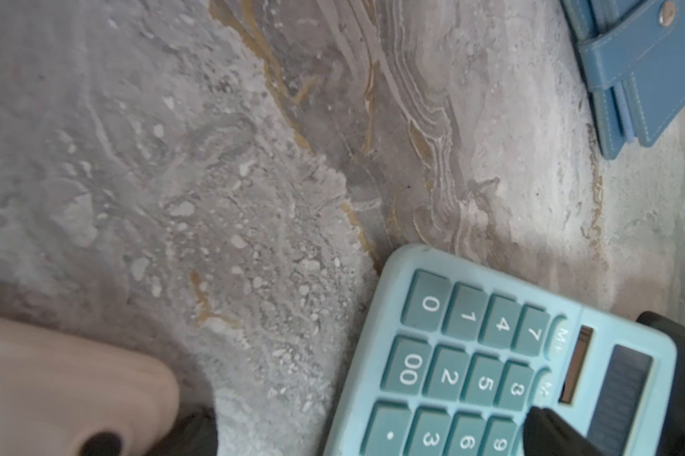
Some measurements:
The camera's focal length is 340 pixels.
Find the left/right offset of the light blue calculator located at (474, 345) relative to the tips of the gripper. right 0.039 metres
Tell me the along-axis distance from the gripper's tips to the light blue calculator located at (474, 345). approx. 0.031 metres
